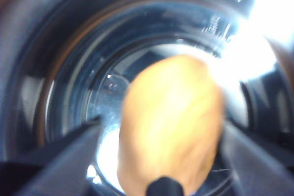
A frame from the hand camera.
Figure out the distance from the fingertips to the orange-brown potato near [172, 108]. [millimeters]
About 31 millimeters.

